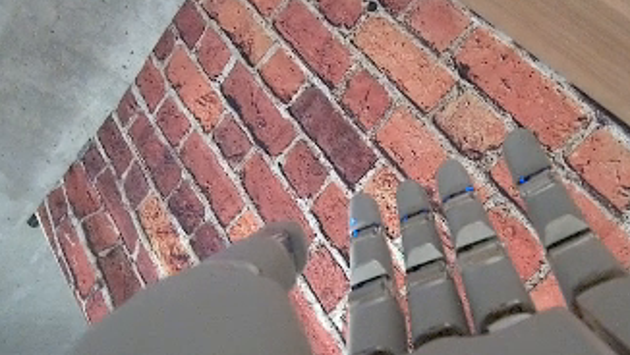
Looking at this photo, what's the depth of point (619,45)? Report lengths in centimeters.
Roughly 35.5 centimeters from the viewpoint.
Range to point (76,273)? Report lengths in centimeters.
Close to 93.6 centimeters.
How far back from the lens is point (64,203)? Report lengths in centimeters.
It's 101.5 centimeters away.
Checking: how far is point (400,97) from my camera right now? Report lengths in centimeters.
It's 61.2 centimeters away.
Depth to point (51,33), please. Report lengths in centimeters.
Around 92.7 centimeters.
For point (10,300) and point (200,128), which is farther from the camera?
It's point (10,300).
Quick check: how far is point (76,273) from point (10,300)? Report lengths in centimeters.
I get 46.7 centimeters.
